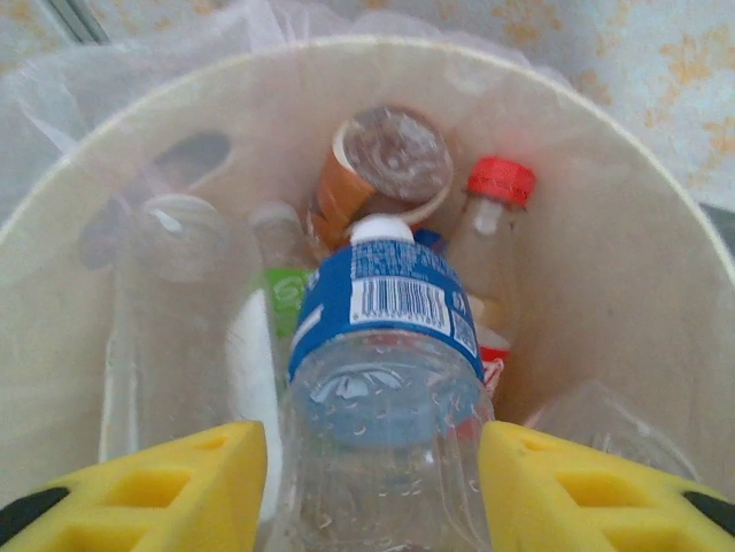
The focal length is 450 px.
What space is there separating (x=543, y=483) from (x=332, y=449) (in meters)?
0.083

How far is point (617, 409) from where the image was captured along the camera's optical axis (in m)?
0.181

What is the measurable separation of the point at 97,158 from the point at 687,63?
434 mm

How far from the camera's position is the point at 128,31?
0.606 m

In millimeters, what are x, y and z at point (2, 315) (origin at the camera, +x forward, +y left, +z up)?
(161, 133, -16)

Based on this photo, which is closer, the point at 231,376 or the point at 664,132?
the point at 231,376

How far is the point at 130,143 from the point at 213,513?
0.546 feet

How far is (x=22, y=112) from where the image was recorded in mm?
161

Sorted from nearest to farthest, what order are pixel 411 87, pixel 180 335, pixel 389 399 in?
pixel 389 399 < pixel 180 335 < pixel 411 87

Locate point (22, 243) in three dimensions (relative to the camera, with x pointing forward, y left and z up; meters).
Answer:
(0.164, 0.129, 0.011)

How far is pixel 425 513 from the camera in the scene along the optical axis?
13.1cm

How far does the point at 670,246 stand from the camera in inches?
6.31

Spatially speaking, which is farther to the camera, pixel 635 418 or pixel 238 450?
pixel 635 418

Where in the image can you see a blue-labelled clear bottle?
(385, 345)

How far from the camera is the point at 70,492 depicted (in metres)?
0.063

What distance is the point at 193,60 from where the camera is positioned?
0.591ft

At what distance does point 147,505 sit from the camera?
0.071 metres

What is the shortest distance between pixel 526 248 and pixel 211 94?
6.53 inches
